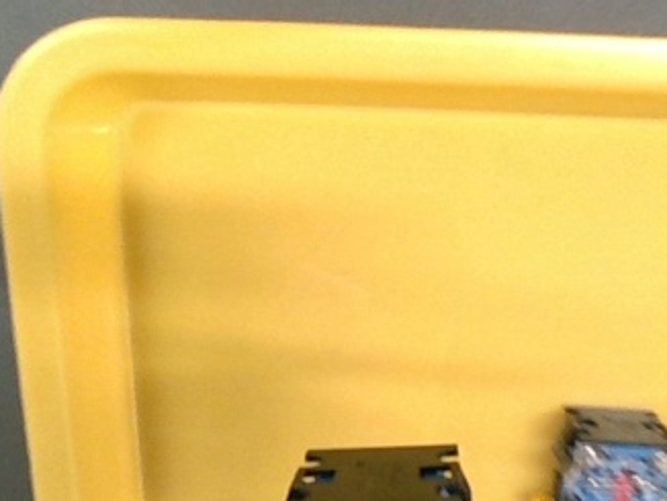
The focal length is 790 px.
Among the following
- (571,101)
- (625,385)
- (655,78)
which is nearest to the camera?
(655,78)

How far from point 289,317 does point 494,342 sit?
0.228ft

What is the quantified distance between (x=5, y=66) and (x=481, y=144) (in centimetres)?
15.4

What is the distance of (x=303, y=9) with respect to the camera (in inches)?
9.87

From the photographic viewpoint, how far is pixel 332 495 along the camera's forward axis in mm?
147

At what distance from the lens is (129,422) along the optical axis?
0.280 metres

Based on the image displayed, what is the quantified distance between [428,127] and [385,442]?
11.0 centimetres

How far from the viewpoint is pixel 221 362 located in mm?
275

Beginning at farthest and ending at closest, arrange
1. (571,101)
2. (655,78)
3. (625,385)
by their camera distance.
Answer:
(625,385) > (571,101) > (655,78)

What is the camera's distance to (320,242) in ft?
0.858

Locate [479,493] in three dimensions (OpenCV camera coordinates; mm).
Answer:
(53, 88, 278)

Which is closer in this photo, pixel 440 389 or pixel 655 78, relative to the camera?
pixel 655 78

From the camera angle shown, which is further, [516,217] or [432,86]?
[516,217]

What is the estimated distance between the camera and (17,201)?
24.0 centimetres

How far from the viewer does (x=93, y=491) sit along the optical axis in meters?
0.270

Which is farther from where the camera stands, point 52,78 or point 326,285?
point 326,285

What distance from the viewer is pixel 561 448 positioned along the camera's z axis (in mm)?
257

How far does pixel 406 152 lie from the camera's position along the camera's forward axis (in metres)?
0.252

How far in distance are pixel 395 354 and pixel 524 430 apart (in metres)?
0.053

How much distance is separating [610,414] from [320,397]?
10.0 cm

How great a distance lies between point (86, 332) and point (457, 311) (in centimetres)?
12.0

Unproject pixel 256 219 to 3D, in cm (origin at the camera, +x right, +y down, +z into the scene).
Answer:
(-2.4, -1.0, 26.2)

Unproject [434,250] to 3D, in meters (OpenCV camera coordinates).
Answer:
(0.033, 0.000, 0.258)
